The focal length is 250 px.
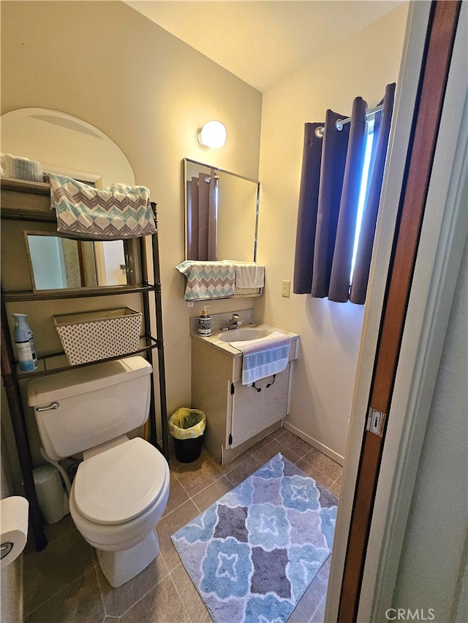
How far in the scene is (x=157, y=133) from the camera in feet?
4.74

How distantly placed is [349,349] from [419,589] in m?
1.10

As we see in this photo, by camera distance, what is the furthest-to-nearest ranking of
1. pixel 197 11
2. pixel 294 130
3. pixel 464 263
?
pixel 294 130 > pixel 197 11 > pixel 464 263

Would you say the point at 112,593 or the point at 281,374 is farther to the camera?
the point at 281,374

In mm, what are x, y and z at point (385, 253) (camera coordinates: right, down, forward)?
(334, -130, 553)

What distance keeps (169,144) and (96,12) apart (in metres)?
0.57

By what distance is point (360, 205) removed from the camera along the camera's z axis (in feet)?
4.63

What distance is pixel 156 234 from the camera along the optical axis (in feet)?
4.57

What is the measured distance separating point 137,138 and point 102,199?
0.55 meters

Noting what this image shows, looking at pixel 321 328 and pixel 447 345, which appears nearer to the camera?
pixel 447 345

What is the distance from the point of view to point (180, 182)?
1580 mm

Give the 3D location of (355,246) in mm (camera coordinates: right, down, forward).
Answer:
(692, -372, 1427)

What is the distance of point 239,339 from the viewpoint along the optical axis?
193 cm

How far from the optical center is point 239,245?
1950 mm

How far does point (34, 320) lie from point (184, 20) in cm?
173

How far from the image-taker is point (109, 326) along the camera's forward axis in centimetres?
119

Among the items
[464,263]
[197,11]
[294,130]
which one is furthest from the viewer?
[294,130]

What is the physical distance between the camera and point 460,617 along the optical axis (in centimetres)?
54

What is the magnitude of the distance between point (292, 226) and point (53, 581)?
2.23 m

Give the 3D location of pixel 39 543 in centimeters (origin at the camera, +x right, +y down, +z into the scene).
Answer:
(-91, 108, 117)

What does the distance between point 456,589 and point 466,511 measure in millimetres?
185

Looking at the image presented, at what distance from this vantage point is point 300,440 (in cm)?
193

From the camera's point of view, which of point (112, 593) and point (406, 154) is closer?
point (406, 154)
